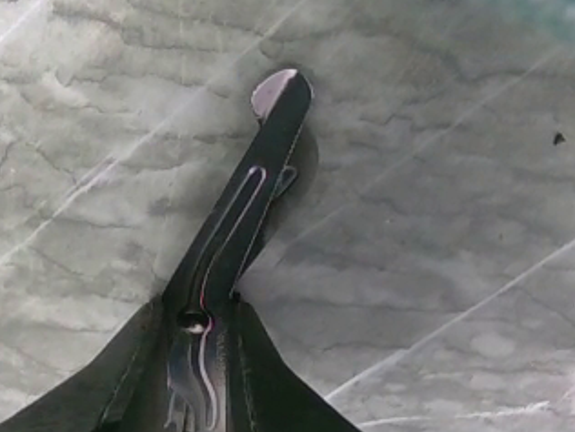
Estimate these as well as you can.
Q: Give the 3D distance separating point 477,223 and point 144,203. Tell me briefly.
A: 6 cm or so.
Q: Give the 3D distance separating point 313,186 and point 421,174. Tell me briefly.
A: 2 cm or so.
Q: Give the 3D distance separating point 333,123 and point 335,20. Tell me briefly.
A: 2 cm or so.
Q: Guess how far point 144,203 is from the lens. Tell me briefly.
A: About 13 cm from the camera.
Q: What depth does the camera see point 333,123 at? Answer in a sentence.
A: That's 12 cm.
